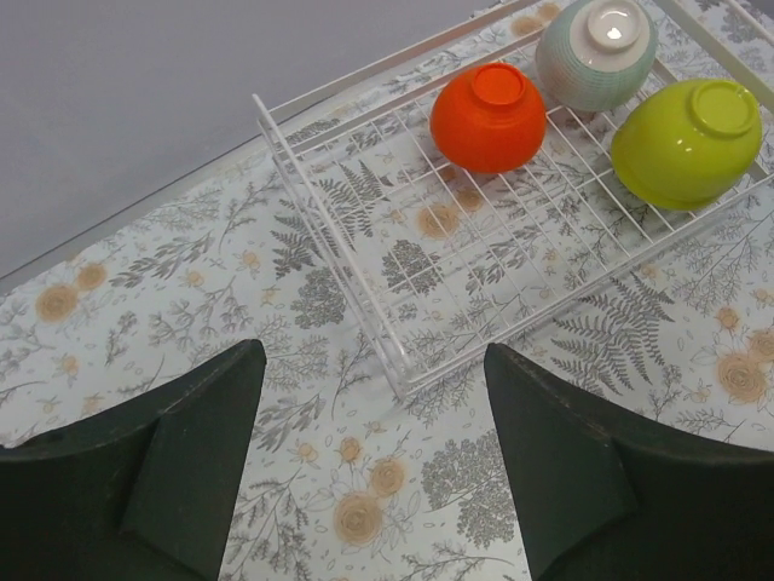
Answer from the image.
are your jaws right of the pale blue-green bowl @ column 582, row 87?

no

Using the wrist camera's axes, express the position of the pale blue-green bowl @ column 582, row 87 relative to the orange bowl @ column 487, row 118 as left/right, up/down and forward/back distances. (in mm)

98 millimeters right, then 41 millimeters up, then 31 millimeters forward

